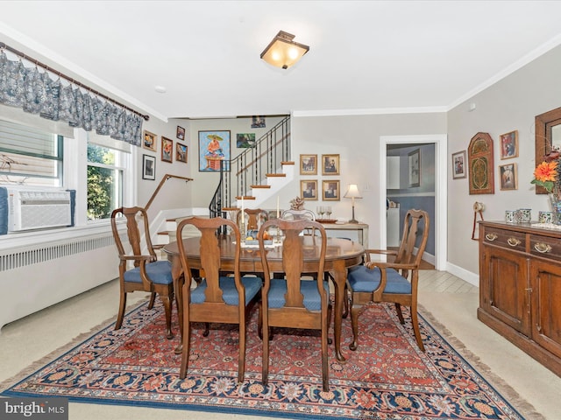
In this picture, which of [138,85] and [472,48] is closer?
[472,48]

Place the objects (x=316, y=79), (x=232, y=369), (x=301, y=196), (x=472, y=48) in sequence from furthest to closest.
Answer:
(x=301, y=196) → (x=316, y=79) → (x=472, y=48) → (x=232, y=369)

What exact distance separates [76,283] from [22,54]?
7.51 feet

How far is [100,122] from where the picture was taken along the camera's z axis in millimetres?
3387

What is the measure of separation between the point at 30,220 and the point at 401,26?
3721 mm

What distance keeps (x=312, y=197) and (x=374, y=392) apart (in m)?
3.38

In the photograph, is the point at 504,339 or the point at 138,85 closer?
the point at 504,339

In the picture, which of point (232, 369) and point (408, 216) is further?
point (408, 216)

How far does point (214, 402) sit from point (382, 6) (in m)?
2.89

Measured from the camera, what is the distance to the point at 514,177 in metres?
3.04

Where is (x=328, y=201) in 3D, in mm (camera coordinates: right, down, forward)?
(811, -141, 4750)

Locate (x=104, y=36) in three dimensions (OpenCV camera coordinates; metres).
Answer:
(-1.58, -1.57, 2.52)

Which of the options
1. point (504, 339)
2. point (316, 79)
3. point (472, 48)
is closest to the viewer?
point (504, 339)

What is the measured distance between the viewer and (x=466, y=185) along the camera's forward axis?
3.98 meters

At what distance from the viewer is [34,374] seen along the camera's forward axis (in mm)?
1807

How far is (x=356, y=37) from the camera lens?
8.23 feet

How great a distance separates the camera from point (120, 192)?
4.14 meters

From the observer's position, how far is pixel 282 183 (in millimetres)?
4812

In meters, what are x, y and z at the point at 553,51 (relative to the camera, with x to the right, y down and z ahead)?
(2.52, -1.47, 2.58)

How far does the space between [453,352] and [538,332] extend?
22.7 inches

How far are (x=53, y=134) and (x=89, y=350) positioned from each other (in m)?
2.32

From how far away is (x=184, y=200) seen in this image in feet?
20.4

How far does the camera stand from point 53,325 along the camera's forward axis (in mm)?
2547
